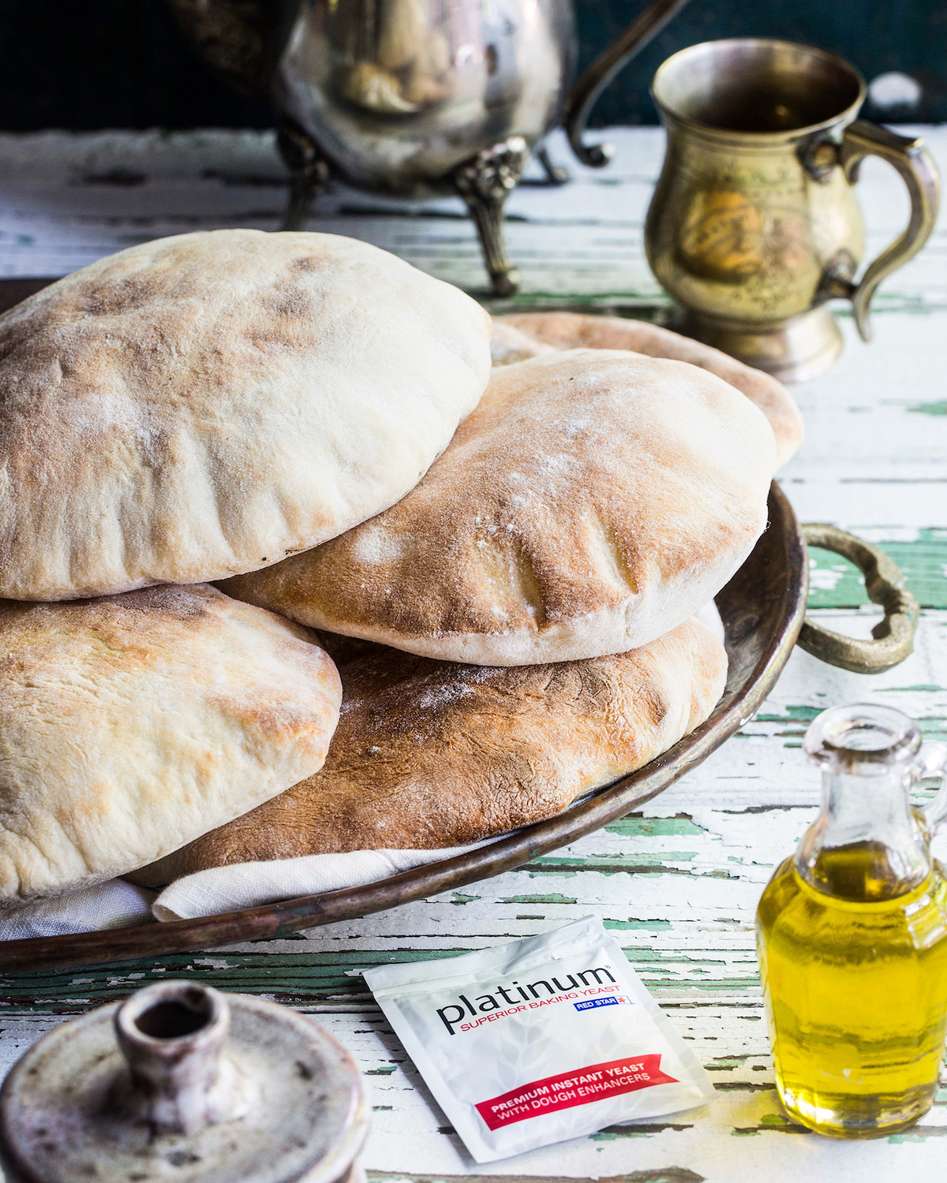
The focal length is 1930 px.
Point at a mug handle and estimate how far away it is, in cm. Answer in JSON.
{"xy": [918, 193], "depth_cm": 67.1}
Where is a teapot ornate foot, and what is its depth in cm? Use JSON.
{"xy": [490, 203], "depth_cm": 76.5}
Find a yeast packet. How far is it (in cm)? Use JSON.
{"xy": [540, 1040], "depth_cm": 45.9}
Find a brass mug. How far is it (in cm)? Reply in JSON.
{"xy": [773, 199], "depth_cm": 68.6}
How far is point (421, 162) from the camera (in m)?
0.741
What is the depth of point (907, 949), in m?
0.422
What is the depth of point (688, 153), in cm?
69.6
